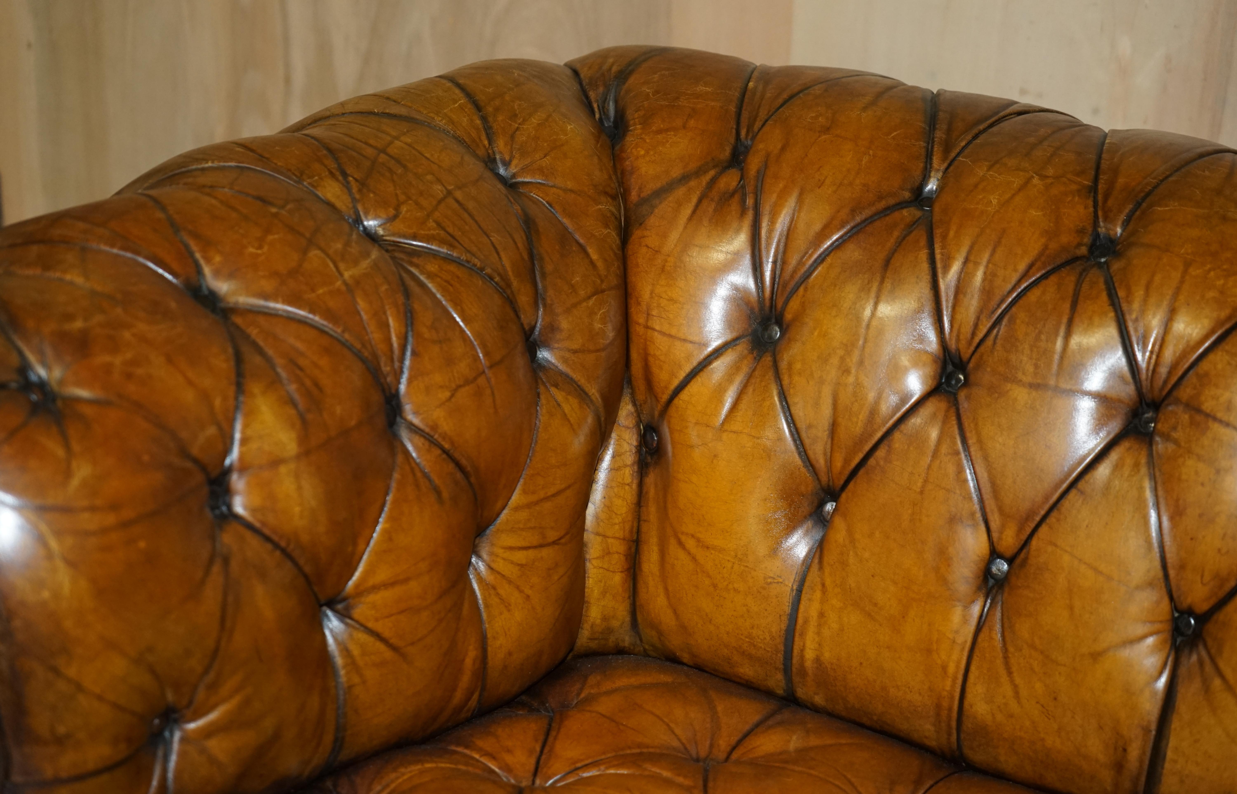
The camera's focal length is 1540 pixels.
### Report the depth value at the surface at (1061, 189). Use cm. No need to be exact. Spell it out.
One hundred centimetres.

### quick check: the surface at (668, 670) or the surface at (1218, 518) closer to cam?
The surface at (1218, 518).

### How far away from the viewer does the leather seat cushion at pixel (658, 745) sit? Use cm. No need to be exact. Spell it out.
Ninety-nine centimetres.

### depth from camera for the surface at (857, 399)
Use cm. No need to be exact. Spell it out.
One hundred two centimetres.

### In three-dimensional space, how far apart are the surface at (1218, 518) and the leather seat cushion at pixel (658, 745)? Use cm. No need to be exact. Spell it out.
Thirty-seven centimetres.

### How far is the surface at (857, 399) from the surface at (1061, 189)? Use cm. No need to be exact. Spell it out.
Nineteen centimetres.

